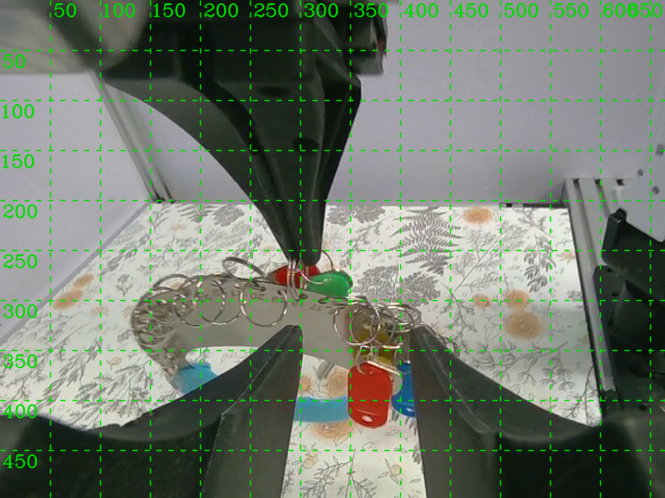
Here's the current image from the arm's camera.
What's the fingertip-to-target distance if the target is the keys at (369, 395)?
That's about 81 mm.
